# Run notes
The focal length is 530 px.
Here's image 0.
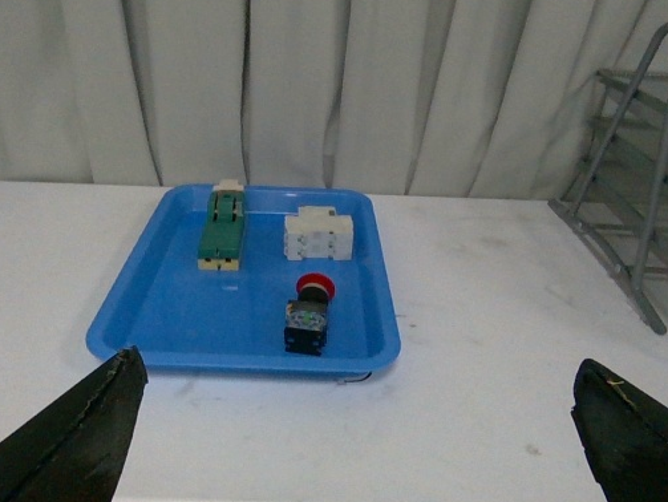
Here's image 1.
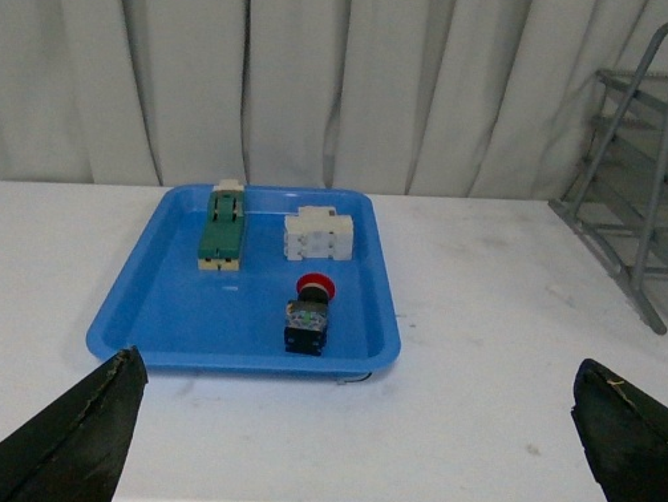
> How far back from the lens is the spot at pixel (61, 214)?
around 666 millimetres
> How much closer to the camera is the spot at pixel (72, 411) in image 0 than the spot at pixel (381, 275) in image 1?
464 millimetres
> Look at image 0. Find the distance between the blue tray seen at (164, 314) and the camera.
around 509 millimetres
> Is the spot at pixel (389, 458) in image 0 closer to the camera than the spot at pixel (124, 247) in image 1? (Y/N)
Y
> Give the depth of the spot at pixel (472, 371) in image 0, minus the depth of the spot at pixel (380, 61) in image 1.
-155 millimetres
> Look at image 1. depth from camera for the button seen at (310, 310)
around 478 millimetres
